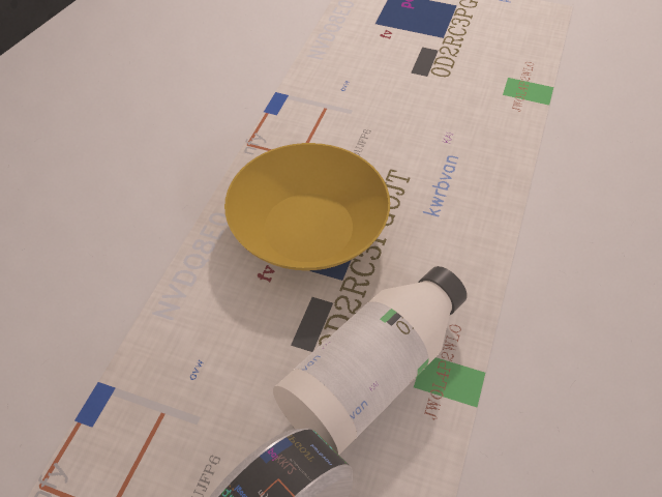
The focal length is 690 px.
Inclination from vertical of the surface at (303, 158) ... 37 degrees
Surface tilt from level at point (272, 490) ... 1 degree
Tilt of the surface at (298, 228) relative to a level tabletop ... 0 degrees
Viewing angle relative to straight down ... 37 degrees
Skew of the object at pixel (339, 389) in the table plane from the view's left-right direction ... 46 degrees
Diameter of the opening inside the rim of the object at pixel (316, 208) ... 11.4 centimetres
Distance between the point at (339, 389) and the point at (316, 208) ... 18.0 centimetres
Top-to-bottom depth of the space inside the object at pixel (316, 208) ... 2.9 centimetres
